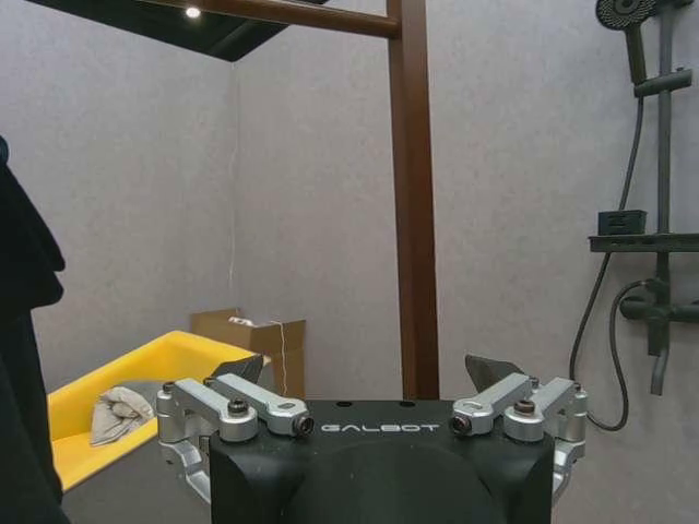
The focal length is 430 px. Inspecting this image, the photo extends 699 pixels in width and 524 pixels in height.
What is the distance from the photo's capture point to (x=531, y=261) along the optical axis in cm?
124.2

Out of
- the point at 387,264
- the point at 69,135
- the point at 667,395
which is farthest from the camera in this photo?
the point at 69,135

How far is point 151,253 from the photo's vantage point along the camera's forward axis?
214.1 centimetres

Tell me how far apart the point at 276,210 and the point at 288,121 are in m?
0.408

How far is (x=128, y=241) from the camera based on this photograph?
81.45 inches

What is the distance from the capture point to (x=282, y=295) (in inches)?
73.22

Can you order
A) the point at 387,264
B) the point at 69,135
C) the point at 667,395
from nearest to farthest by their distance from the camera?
the point at 667,395
the point at 387,264
the point at 69,135

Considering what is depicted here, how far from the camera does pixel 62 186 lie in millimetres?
1884

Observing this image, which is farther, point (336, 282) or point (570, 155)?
point (336, 282)

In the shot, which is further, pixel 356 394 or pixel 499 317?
pixel 356 394

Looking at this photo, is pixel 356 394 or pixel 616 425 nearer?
pixel 616 425

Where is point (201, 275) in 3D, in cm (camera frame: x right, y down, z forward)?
(-77.9, 5.7, 231.8)

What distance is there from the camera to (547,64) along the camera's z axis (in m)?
1.185

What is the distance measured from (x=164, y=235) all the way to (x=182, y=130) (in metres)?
0.561

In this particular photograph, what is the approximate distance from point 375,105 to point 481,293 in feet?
2.428

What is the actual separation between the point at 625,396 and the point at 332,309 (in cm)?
96.9

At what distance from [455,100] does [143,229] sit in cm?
159.2

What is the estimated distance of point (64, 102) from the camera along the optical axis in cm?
187.8

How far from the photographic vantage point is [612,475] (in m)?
1.160

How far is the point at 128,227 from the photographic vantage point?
2068 mm

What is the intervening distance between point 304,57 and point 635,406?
159.9cm

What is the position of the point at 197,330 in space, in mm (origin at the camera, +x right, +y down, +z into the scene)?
(-780, 344, 2252)

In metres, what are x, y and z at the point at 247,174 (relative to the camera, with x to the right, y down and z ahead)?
(-0.486, -0.453, 2.125)
